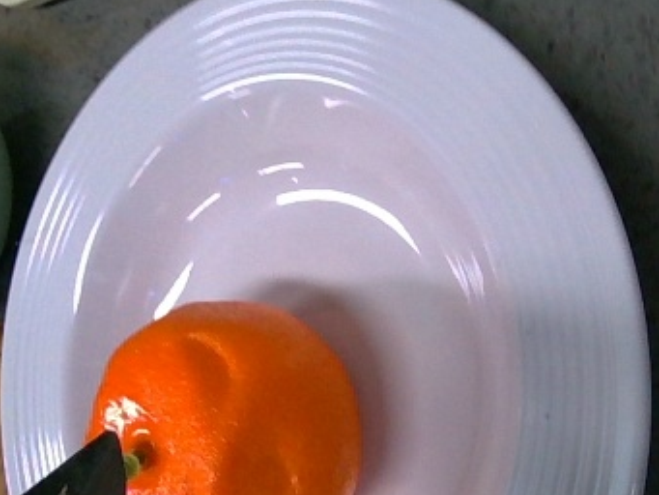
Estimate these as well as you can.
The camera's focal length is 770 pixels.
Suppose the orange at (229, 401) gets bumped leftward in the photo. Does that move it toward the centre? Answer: no
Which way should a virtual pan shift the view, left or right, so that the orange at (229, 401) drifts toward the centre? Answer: left
